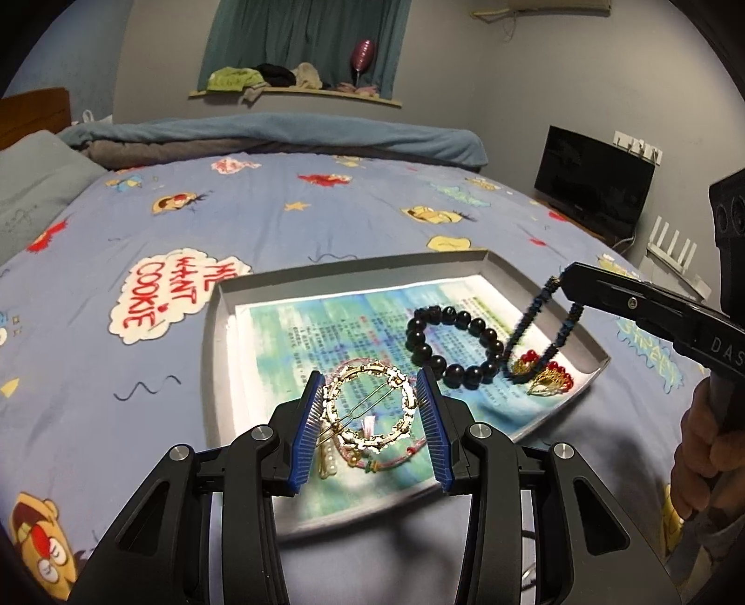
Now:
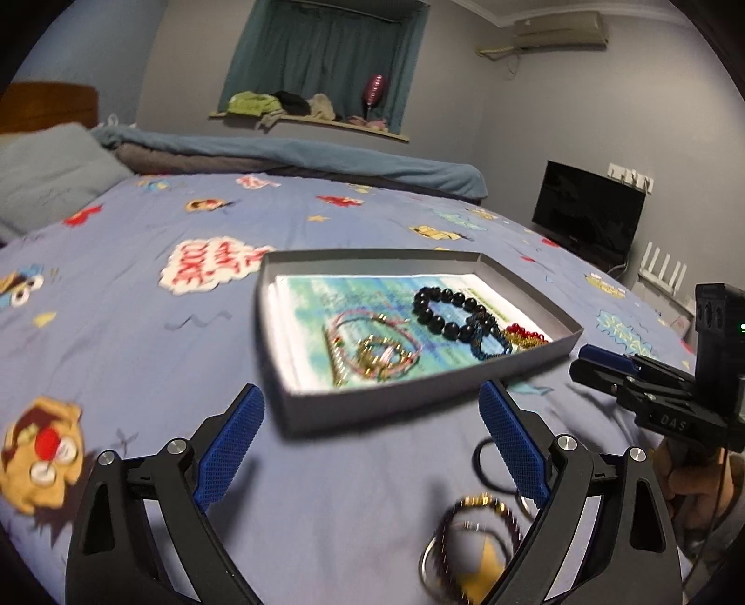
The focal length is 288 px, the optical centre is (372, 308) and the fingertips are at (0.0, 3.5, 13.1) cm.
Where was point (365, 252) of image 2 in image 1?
[345, 265]
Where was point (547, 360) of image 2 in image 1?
[568, 402]
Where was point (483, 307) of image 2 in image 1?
[493, 331]
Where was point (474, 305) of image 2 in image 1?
[482, 327]
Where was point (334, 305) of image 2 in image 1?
[306, 344]
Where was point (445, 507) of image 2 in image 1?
out of view
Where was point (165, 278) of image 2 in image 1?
[115, 321]
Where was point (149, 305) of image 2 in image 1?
[99, 364]
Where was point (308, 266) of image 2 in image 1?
[275, 290]
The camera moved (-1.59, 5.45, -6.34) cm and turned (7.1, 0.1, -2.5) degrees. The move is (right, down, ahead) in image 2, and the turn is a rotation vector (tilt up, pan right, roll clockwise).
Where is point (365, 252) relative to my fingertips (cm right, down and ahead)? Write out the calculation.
Match in image 1: (345, 265)
Lens distortion: small
Corrected for the turn = (345, 265) rotated by (-7.1, -0.1, 2.5) degrees = (346, 300)
Disparity in y = 300 − 252 = 48 px
Pixels from centre = 300 − 308 = -8 px
Depth = (focal length × move down − pixels from centre × move ahead) / disparity = (288 × 5.45 − (-8) × (-6.34)) / 48 = (1569.6 − 50.72) / 48 = 1518.88 / 48 = 31.6 cm
Right of the camera = (x − centre x) × depth / focal length = (365 − 372) × 31.6 / 288 = -0.8 cm
Down from the camera = (y − centre y) × depth / focal length = (252 − 308) × 31.6 / 288 = -6.1 cm
From the fingertips = (right, down, depth) − fingertips = (-0.8, -6.1, 31.6) − (0.0, 3.5, 13.1) = (-0.8, -9.6, 18.5) cm
Would the fingertips close on that exact spot? no
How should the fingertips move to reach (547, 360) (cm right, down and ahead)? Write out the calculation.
Match in image 1: (568, 402)
Lens distortion: too large to triangulate
Depth ≈ 23.0 cm
Right of the camera ≈ 16.4 cm
Down from the camera ≈ 5.0 cm
From the fingertips = (right, down, depth) − fingertips = (16.4, 5.0, 23.0) − (0.0, 3.5, 13.1) = (16.4, 1.5, 9.9) cm
Would the fingertips close on that exact spot? no
